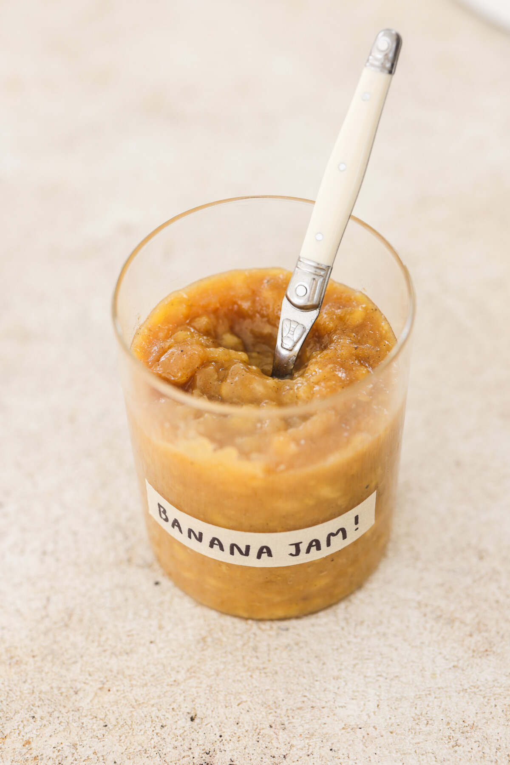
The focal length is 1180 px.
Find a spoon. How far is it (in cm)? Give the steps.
Location: (335, 203)
Edge pixels: (277, 375), (391, 29)
Apparent size = sqrt((391 - 277)^2 + (375 - 29)^2) = 364 px
Physical size ≈ 9.7 cm
Depth = focal length * physical size / apparent size = 1180 * 9.7 / 364 = 31.4 cm
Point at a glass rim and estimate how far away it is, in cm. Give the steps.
Location: (254, 408)
Edge pixels: (116, 332), (412, 325)
Apparent size = sqrt((412 - 116)^2 + (332 - 325)^2) = 296 px
Physical size ≈ 7.6 cm
Depth = focal length * physical size / apparent size = 1180 * 7.6 / 296 = 30.3 cm
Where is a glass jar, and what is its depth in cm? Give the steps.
Location: (272, 460)
Edge pixels: (245, 200), (281, 616)
Apparent size = sqrt((281 - 245)^2 + (616 - 200)^2) = 418 px
Physical size ≈ 11.7 cm
Depth = focal length * physical size / apparent size = 1180 * 11.7 / 418 = 33.0 cm
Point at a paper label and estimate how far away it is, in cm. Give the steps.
Location: (262, 542)
Edge pixels: (154, 519), (363, 533)
Apparent size = sqrt((363 - 154)^2 + (533 - 519)^2) = 209 px
Physical size ≈ 5.9 cm
Depth = focal length * physical size / apparent size = 1180 * 5.9 / 209 = 33.3 cm
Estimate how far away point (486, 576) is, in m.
0.371
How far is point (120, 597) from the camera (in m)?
0.371
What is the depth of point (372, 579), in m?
0.372
